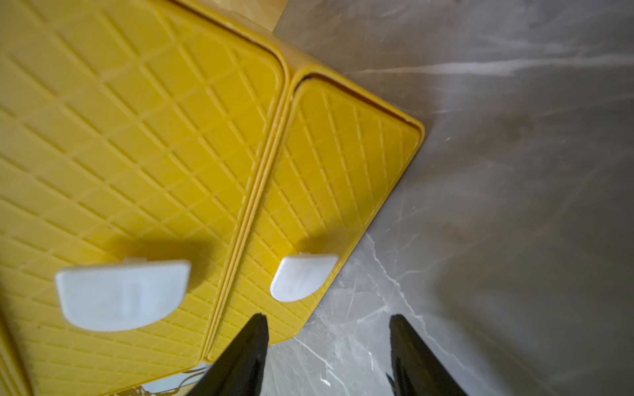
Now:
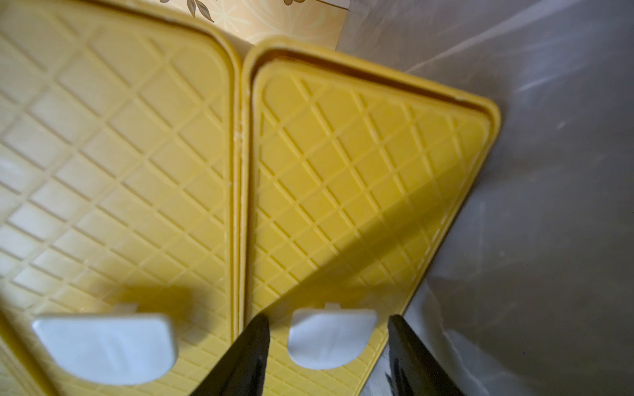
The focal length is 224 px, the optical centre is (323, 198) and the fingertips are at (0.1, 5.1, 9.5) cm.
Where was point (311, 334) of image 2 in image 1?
[291, 274]
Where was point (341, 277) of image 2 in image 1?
[316, 232]
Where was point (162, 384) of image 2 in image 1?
[144, 332]
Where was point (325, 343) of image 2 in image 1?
[299, 280]
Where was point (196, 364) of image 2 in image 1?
[184, 309]
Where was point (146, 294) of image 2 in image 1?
[159, 247]
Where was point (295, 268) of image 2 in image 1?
[286, 225]
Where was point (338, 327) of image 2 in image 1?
[311, 267]
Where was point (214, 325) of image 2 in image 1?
[212, 273]
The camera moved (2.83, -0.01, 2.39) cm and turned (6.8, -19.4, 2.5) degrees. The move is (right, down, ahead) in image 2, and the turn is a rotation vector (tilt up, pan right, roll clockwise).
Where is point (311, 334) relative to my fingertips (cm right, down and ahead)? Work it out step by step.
In image 1: (291, 274)
Lens distortion: small
Corrected for the turn = (291, 274) rotated by (-6.8, 19.4, -2.5) degrees = (372, 306)
Shift in x = 372 - 311 = 61 px
Pixels from centre = 372 - 323 = 49 px
Depth = (focal length * move right - pixels from centre * move ahead) / shift = (224 * 2.83 - 49 * 2.39) / 61 = (633.92 - 117.11) / 61 = 516.81 / 61 = 8.5 cm
Right of the camera: about -0.5 cm
Down from the camera: about 4.8 cm
From the fingertips = (right, down, depth) - fingertips = (-0.5, 4.8, 8.5) - (0.1, 5.1, 9.5) = (-0.6, -0.3, -1.0) cm
Between the fingers? yes
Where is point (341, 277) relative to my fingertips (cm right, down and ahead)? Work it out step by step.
In image 1: (316, 232)
Lens distortion: small
Corrected for the turn = (316, 232) rotated by (-6.8, 19.4, -2.5) degrees = (397, 261)
Shift in x = 397 - 341 = 56 px
Pixels from centre = 397 - 323 = 74 px
Depth = (focal length * move right - pixels from centre * move ahead) / shift = (224 * 2.83 - 74 * 2.39) / 56 = (633.92 - 176.86) / 56 = 457.06 / 56 = 8.2 cm
Right of the camera: about 0.7 cm
Down from the camera: about 2.7 cm
From the fingertips = (right, down, depth) - fingertips = (0.7, 2.7, 8.2) - (0.1, 5.1, 9.5) = (0.6, -2.4, -1.3) cm
Between the fingers? no
